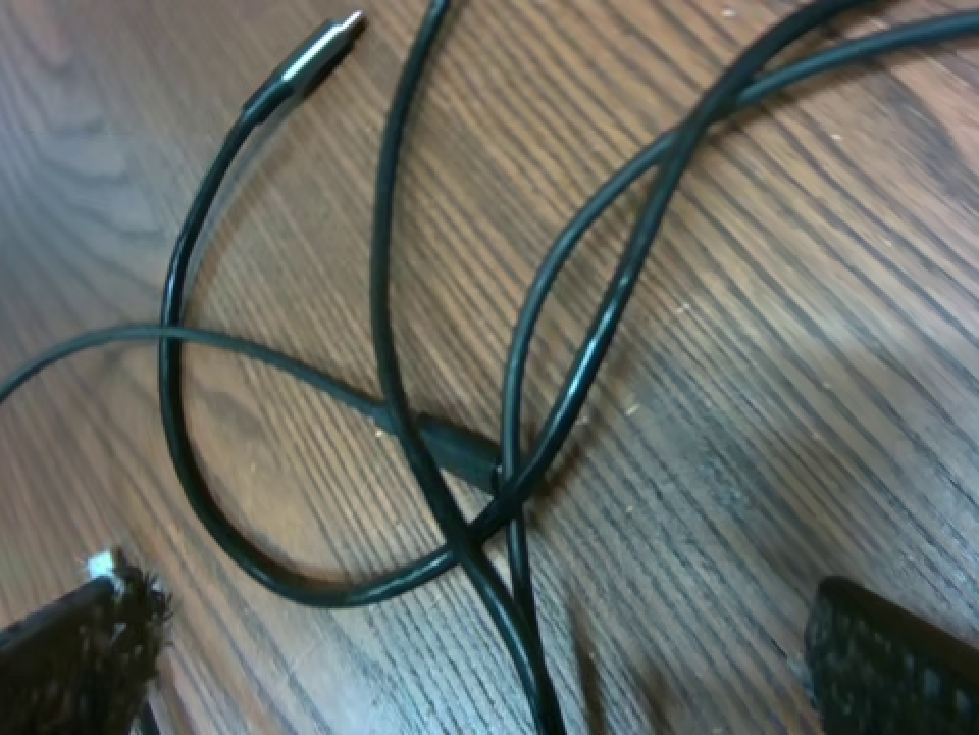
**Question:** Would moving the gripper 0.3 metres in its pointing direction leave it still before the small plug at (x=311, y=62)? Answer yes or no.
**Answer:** No

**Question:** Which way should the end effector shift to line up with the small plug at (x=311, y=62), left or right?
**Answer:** Left!

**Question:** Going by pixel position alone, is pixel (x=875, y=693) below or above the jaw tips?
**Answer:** Below

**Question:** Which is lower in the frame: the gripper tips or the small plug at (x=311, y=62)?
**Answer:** The gripper tips

